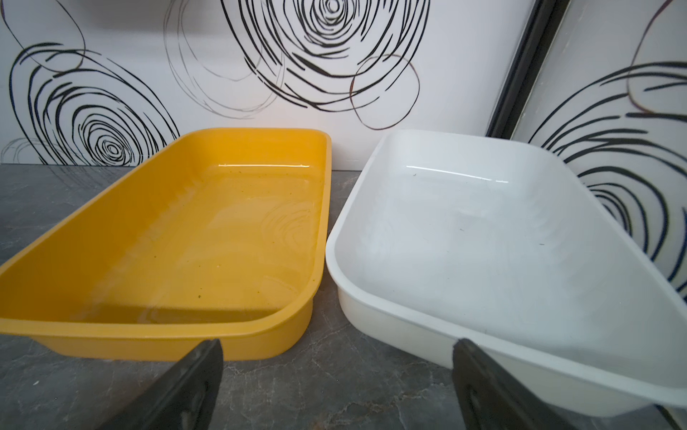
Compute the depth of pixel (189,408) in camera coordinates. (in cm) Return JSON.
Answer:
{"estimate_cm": 7.6}
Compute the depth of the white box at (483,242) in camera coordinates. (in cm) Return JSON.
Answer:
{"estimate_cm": 31.3}
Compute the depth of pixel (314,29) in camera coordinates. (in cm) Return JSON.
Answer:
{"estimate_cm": 38.8}
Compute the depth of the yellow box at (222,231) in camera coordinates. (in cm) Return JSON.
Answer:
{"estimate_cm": 32.2}
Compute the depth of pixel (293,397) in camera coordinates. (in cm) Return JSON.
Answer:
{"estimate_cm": 18.2}
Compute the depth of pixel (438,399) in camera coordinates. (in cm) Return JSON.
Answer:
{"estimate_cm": 18.2}
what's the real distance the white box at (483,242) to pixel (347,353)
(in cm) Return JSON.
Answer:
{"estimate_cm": 22.5}
